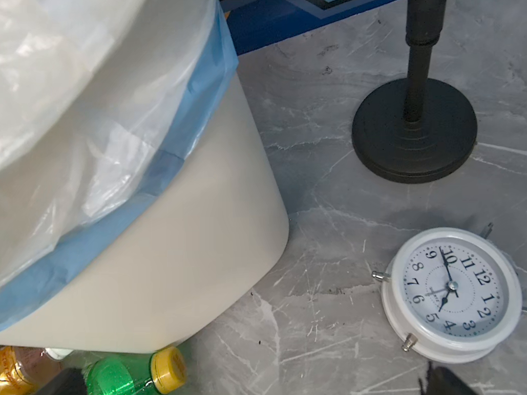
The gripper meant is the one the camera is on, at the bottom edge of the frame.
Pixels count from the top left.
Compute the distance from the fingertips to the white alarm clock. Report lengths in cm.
20.5

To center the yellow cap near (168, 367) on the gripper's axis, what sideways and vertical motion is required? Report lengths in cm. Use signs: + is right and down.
(-6.7, 15.9)

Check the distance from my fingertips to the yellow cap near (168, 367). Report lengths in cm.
21.4

